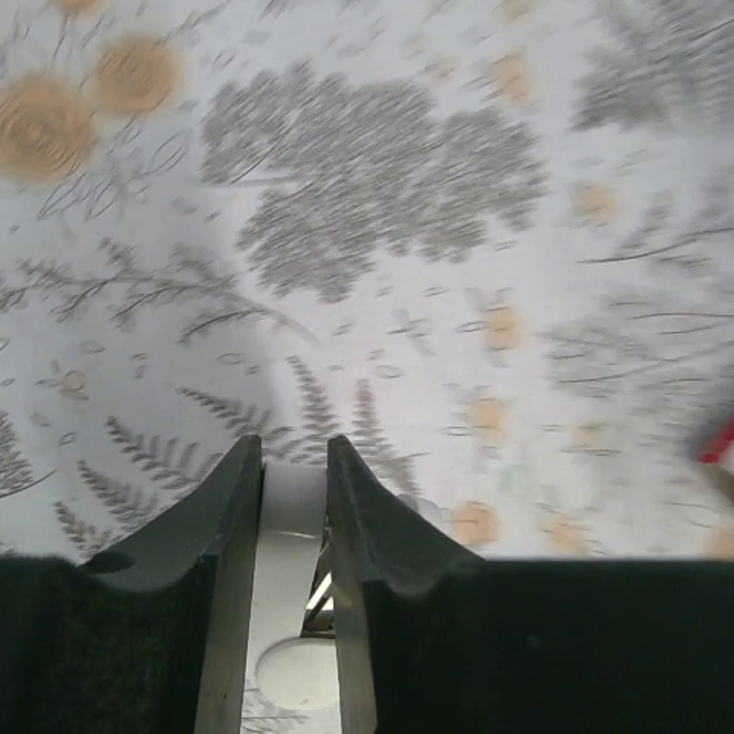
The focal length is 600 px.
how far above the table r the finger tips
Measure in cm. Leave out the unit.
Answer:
7.7
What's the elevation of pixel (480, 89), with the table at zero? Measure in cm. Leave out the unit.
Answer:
0.0
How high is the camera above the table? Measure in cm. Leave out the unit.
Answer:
22.5
